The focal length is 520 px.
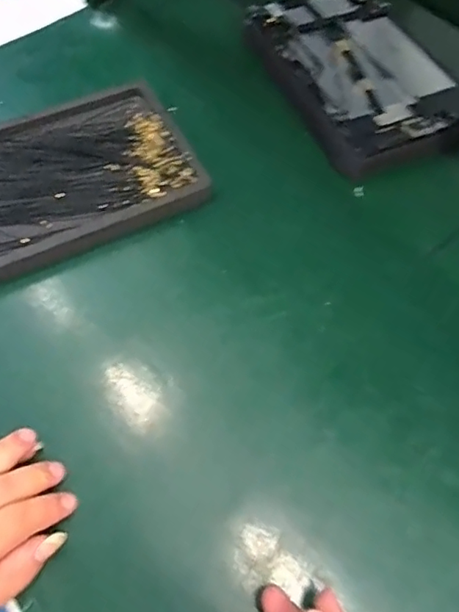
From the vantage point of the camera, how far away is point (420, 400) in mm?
398

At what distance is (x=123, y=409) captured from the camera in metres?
0.386

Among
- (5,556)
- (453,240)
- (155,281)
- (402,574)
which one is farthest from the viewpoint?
(453,240)

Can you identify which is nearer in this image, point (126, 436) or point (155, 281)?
point (126, 436)

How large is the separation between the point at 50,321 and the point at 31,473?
0.380 ft

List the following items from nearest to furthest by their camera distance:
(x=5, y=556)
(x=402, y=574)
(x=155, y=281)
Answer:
(x=5, y=556), (x=402, y=574), (x=155, y=281)

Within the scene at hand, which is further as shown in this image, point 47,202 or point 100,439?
point 47,202

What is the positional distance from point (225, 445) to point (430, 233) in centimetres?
26.5

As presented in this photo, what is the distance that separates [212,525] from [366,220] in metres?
0.286

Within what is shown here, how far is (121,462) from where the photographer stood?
1.221 feet

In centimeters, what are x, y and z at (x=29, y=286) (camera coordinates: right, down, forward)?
(-16.3, -1.6, 41.8)

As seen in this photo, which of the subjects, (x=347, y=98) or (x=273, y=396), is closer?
(x=273, y=396)

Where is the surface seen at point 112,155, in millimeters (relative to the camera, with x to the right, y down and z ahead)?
(-107, -138, 463)

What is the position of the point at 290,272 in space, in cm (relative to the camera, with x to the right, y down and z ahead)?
(5.0, -2.9, 43.8)

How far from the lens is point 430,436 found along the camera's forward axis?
0.389 metres

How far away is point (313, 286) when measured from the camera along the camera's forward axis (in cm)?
43.4

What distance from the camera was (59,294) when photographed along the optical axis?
41.8 centimetres

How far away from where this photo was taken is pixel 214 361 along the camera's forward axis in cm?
40.6

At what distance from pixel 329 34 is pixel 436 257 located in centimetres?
28.1

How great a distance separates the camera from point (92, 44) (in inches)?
21.85

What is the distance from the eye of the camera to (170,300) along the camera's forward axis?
1.392ft

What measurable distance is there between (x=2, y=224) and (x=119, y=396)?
0.602 feet

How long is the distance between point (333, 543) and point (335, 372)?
113mm
